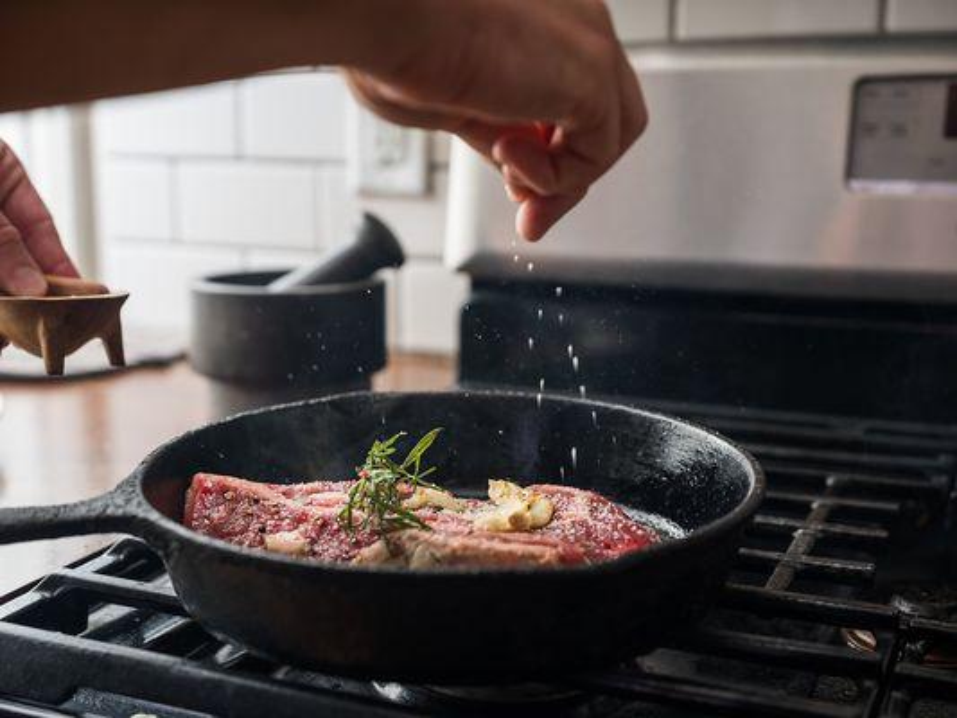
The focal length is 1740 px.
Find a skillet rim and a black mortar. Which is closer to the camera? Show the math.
Skillet rim: pixel (462, 573), depth ≈ 62.7 cm
Black mortar: pixel (284, 338), depth ≈ 107.4 cm
Comparison: 62.7 < 107.4
Answer: skillet rim
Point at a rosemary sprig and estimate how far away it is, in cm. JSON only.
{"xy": [386, 487], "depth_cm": 77.6}
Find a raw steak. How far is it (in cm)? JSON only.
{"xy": [406, 546], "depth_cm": 72.5}
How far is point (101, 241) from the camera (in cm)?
156.8
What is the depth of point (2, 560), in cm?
84.8
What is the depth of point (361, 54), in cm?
60.8
